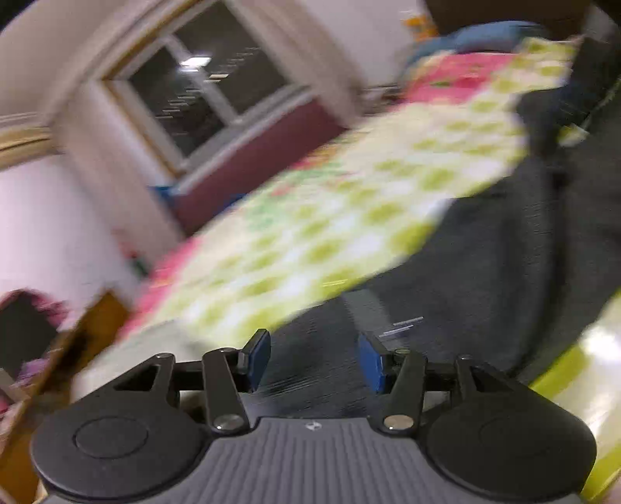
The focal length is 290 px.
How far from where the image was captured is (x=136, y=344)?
35.8 centimetres

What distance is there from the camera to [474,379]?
0.079 meters

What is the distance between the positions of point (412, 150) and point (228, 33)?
2.333 m

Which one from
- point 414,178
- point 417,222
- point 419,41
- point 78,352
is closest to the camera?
point 417,222

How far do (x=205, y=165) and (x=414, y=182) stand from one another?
2.091 m

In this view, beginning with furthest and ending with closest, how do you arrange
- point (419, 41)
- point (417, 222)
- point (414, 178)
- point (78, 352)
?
point (419, 41) > point (78, 352) > point (414, 178) > point (417, 222)

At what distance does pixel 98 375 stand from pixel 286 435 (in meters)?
0.392

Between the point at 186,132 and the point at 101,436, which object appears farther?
the point at 186,132

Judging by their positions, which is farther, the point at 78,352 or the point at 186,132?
the point at 186,132

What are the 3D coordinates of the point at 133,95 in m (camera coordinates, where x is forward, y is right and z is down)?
(1.958, -1.676, -1.625)

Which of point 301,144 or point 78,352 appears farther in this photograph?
point 301,144

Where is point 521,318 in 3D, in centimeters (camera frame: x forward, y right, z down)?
(15.7, 14.3, 3.5)

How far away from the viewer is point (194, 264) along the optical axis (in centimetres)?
92.6

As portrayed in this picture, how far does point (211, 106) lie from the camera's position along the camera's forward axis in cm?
212.0

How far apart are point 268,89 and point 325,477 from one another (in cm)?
259.3

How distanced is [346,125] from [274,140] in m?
0.557

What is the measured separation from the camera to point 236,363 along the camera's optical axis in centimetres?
10.1

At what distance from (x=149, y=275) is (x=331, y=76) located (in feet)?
7.311

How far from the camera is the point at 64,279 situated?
1463 millimetres

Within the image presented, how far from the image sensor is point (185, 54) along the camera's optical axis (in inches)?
72.96

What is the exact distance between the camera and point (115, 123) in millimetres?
1864

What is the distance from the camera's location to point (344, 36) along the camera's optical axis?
5.786 ft

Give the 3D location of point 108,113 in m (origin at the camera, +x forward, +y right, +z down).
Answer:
(1.807, -1.806, -1.375)
